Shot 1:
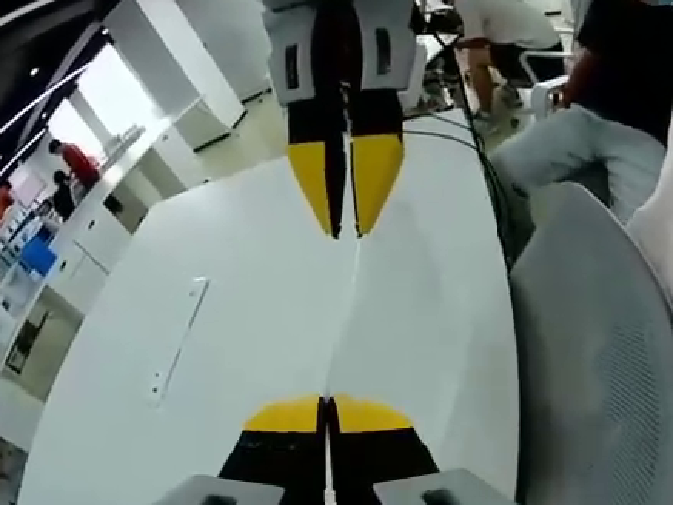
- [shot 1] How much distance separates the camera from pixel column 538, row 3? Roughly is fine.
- about 2719 mm
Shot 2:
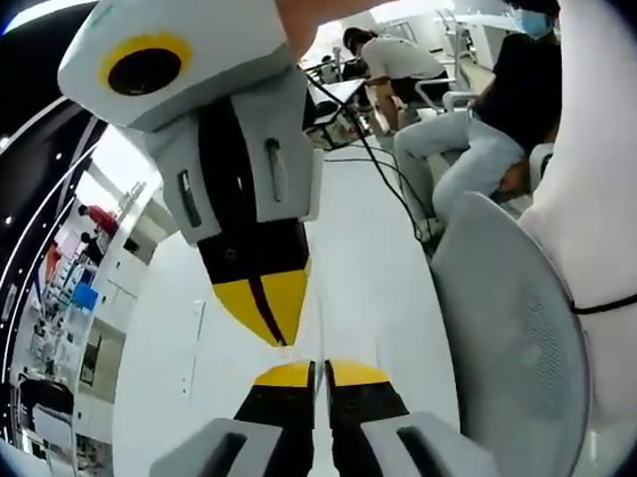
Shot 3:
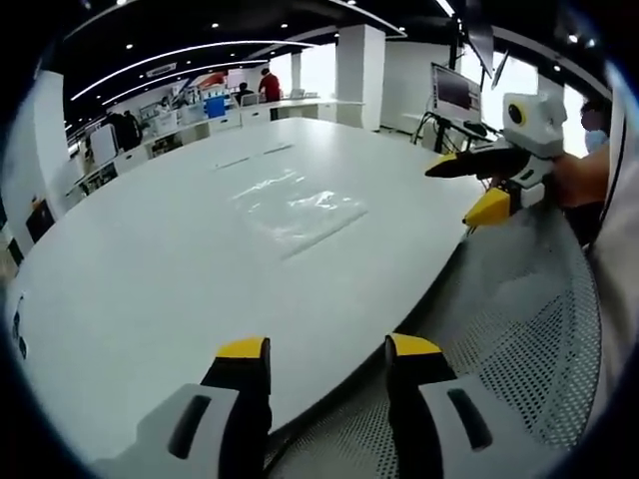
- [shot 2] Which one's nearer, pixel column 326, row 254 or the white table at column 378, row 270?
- the white table at column 378, row 270
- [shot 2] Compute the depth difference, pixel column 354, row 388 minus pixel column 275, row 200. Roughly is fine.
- about -26 mm
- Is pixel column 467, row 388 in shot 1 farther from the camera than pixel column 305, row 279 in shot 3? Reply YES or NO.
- YES
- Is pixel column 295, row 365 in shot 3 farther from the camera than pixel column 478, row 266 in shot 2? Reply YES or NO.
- NO
